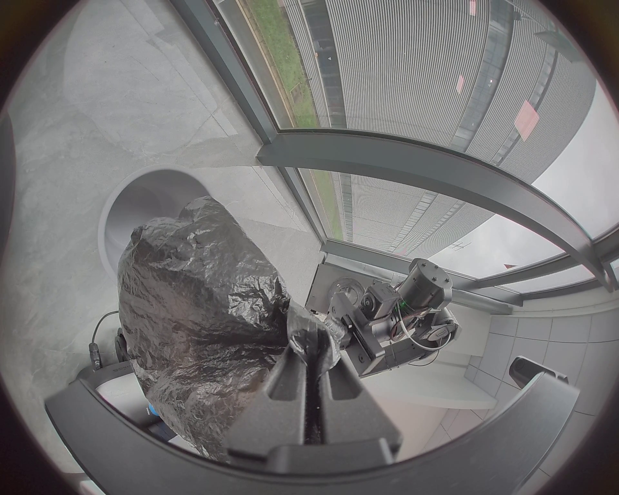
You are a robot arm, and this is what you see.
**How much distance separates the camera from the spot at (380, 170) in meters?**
0.50

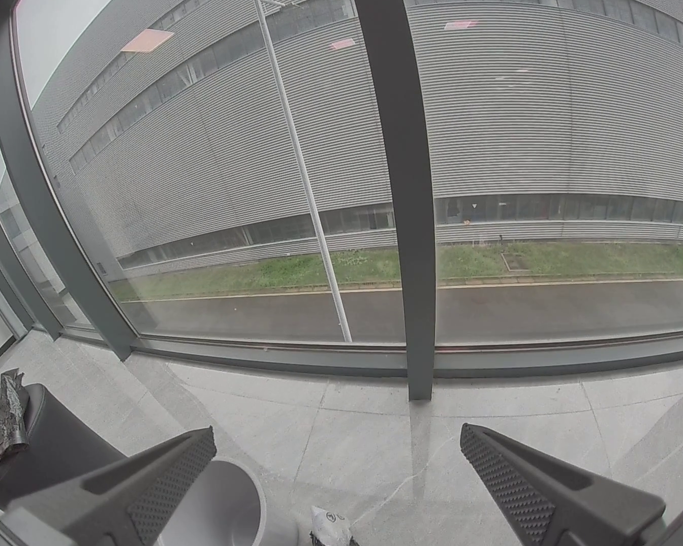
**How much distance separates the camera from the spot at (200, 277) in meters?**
0.85

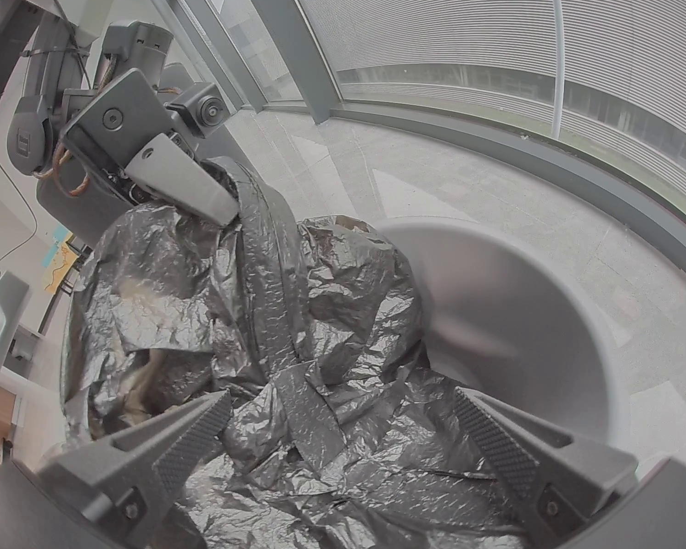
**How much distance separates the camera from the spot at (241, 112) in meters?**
2.52

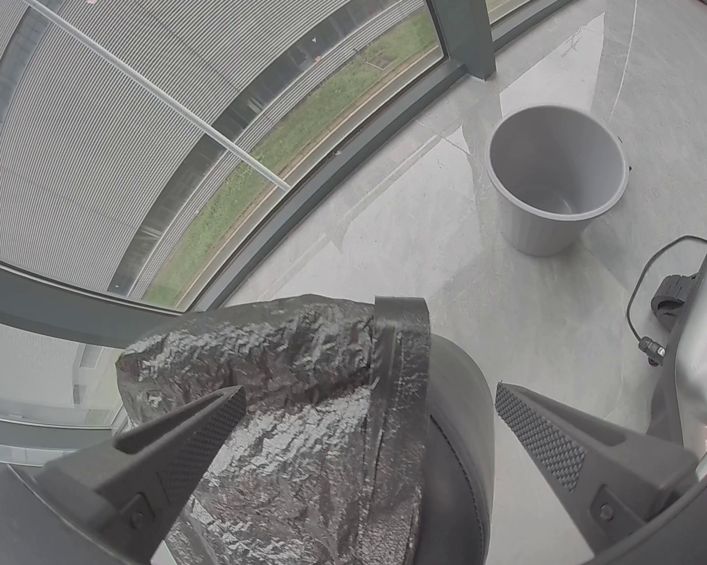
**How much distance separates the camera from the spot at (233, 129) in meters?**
0.59

